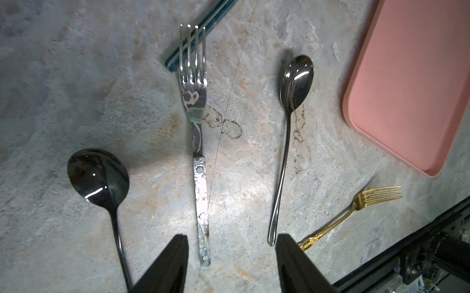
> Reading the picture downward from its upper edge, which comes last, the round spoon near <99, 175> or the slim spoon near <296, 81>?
the round spoon
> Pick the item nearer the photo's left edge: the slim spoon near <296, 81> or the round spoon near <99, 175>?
the round spoon
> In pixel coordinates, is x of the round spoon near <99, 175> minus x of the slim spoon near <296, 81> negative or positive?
negative
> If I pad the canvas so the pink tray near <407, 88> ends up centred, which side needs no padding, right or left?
left
